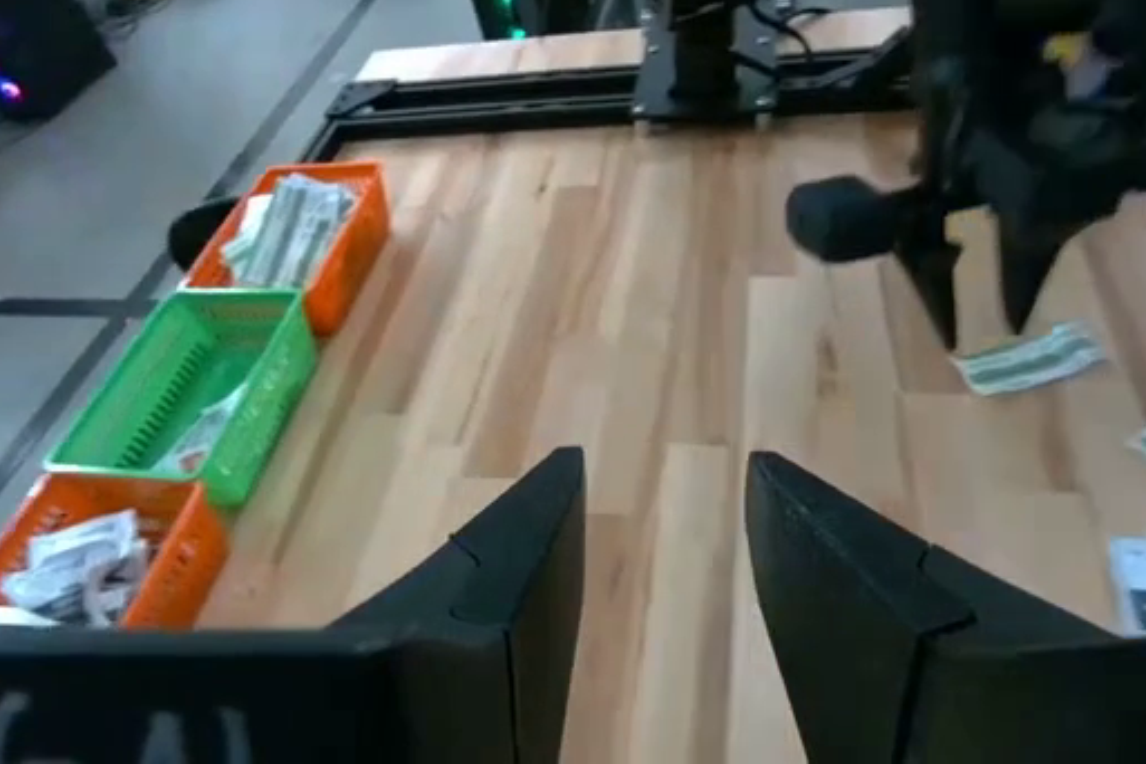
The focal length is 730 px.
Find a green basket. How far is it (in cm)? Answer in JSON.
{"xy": [226, 338], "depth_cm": 53.4}
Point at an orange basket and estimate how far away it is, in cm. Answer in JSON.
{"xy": [182, 528], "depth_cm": 38.9}
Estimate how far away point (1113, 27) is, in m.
0.26
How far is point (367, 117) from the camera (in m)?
0.71
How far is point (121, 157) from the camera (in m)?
2.57
